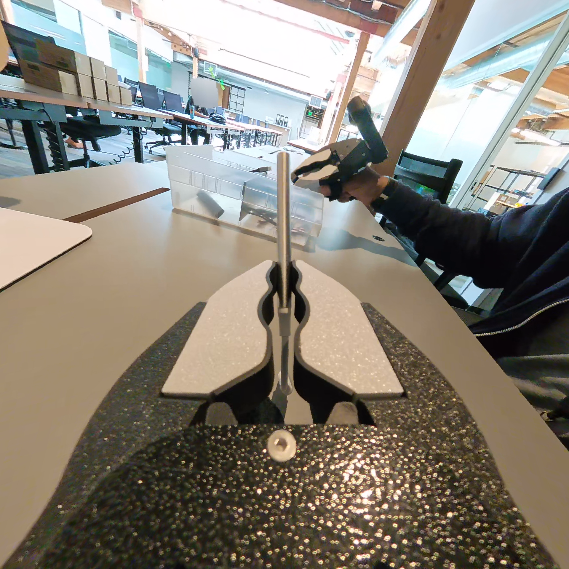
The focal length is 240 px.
(1) is point (23, 278) nearer to camera compared to point (235, 9)
Yes or no?
Solution: yes
(2) How far off is point (14, 87) from whoever took this picture? I need it in m. Digits only.
Solution: 1.33
(3) So which is further, point (11, 484) or point (315, 0)?
Solution: point (315, 0)
(4) Point (35, 150) is how far from the camera? I need it in m. Digits only.
Solution: 1.72
(5) What's the 3D distance point (62, 98) to point (235, 9)? I need it in m. Digits only.
Solution: 5.53
(6) Let me know the depth of point (62, 98). I need it in m. Digits only.
Solution: 1.52
